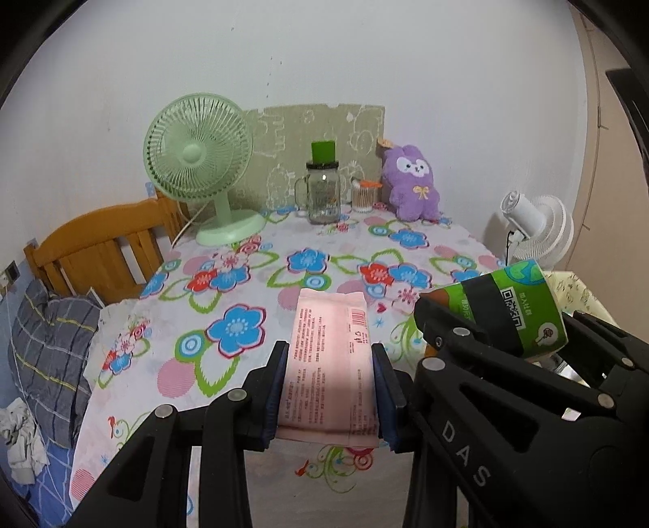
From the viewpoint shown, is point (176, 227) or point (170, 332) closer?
point (170, 332)

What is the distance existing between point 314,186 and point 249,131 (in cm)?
19.0

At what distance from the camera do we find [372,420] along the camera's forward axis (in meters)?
0.083

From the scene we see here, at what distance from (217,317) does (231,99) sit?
0.540m

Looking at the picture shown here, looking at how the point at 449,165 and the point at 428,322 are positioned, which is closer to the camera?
the point at 428,322

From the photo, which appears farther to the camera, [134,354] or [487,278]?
[134,354]

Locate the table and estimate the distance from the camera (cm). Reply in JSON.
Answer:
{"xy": [283, 260], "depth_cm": 44.9}

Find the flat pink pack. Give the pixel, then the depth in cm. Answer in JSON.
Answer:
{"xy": [331, 358], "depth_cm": 10.7}

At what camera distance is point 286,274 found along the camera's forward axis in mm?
411

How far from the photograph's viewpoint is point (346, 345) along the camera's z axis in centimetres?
11.3

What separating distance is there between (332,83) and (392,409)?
68.8cm

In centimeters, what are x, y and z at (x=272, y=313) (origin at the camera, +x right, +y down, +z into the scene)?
(-7.4, 4.0, 33.5)

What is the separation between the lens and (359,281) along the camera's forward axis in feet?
1.272

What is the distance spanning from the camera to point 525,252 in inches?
24.98

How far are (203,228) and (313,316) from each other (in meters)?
0.529

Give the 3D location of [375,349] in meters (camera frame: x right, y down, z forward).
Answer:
(0.022, 0.030, 0.110)

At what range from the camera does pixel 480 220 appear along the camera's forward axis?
0.777 meters

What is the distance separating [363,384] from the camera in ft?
0.316

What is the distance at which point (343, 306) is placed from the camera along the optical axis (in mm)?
135

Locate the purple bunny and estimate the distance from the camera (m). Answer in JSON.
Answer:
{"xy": [413, 185], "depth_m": 0.549}
